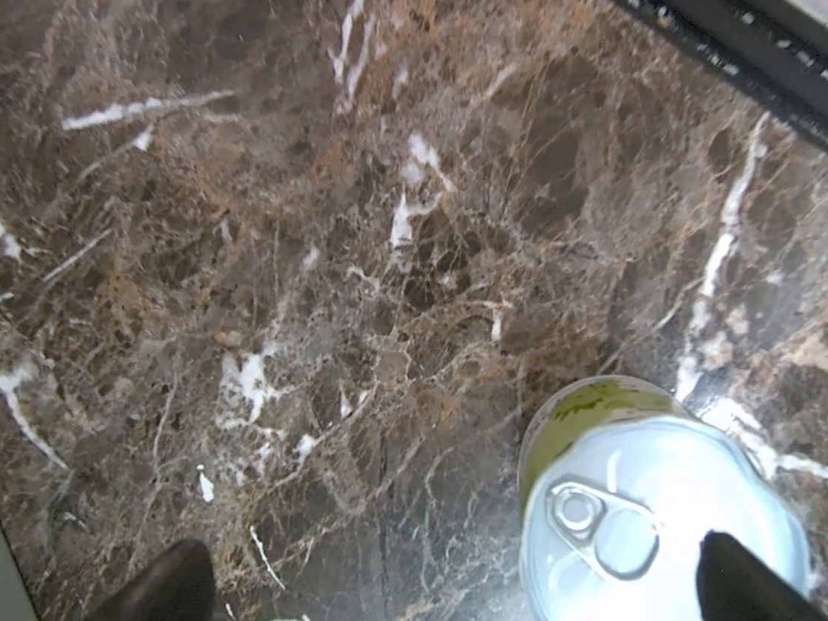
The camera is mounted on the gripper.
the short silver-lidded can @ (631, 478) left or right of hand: right
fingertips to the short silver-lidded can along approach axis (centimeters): 3.7
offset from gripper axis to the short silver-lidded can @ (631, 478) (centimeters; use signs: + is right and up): 5.0, -2.0
